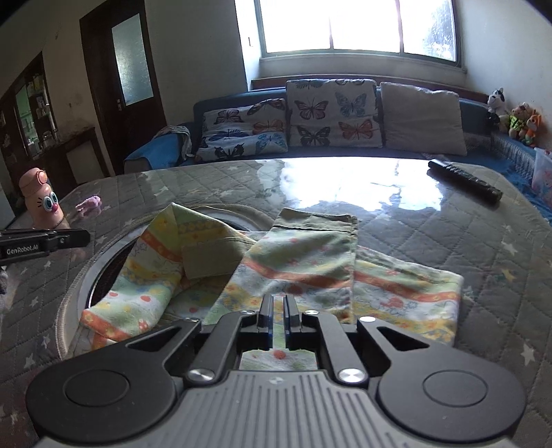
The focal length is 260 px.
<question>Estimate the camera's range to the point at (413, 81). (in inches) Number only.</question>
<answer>67.1</answer>
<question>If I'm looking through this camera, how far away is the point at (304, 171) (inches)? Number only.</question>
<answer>18.1</answer>
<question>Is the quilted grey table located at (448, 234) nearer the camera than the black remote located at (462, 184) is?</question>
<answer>yes</answer>
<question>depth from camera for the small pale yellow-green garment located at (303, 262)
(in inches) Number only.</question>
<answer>10.2</answer>
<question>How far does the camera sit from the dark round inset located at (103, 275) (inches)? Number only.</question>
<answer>11.5</answer>
